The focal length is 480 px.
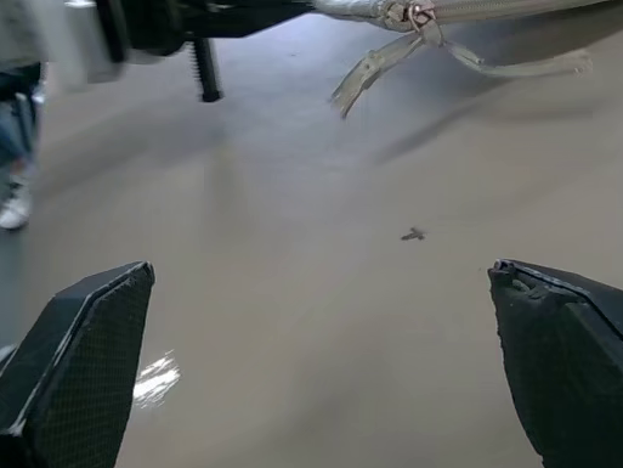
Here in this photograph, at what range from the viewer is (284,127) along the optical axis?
254mm

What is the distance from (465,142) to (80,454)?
0.184m

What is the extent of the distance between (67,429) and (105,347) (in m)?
0.014

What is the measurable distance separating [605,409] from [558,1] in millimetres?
216

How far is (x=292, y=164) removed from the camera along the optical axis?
0.747 ft

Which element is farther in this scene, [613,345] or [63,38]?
[63,38]

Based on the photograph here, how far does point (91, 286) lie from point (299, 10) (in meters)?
0.209

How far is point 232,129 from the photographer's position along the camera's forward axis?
267mm

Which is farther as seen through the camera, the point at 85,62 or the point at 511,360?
the point at 85,62

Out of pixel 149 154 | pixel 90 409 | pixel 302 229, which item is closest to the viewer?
pixel 90 409

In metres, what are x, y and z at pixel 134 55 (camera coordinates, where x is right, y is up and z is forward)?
(-0.096, 0.097, 0.252)

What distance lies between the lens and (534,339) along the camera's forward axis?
0.083 m

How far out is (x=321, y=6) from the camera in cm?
24.1

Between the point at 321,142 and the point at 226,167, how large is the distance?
0.049 m

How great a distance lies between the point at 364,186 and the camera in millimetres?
203

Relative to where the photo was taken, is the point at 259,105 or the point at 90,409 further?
the point at 259,105

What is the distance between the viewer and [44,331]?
0.066 m

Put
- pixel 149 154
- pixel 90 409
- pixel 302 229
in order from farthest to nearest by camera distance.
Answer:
pixel 149 154 → pixel 302 229 → pixel 90 409

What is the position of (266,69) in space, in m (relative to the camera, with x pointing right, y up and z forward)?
(-0.030, 0.108, 0.313)

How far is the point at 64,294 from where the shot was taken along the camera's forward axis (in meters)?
0.075

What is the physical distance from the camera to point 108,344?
73mm

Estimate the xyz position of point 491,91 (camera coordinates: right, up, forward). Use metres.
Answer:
(0.081, 0.065, 0.223)

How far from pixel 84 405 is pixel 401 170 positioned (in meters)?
0.163
